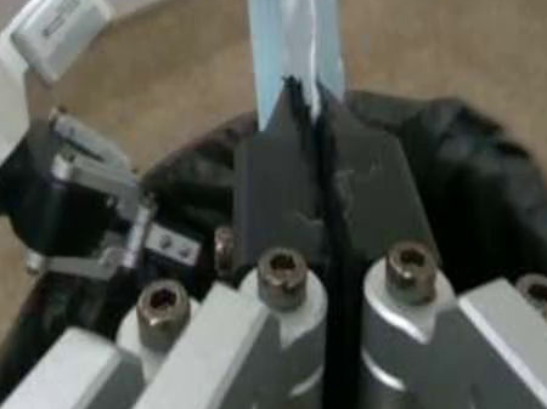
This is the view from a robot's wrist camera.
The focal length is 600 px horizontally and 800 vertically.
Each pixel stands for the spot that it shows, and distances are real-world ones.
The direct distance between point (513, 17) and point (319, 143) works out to 0.88 meters.
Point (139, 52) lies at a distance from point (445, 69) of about 0.47 meters.
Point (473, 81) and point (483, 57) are 0.05 meters apart.
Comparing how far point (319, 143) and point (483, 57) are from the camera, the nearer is point (319, 143).
